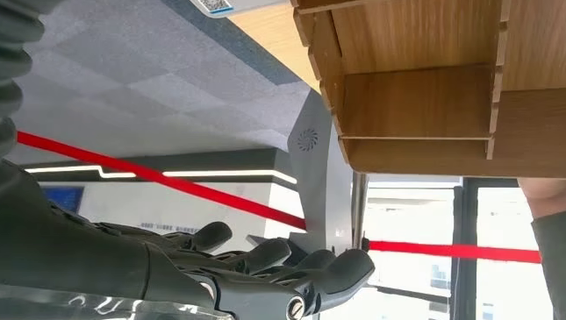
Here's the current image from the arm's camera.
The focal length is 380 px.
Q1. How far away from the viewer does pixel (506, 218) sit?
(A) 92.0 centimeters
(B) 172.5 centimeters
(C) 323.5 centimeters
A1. C

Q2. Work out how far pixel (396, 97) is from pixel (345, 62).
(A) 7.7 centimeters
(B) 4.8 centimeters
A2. B

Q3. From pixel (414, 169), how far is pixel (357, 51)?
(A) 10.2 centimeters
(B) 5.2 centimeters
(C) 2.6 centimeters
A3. A

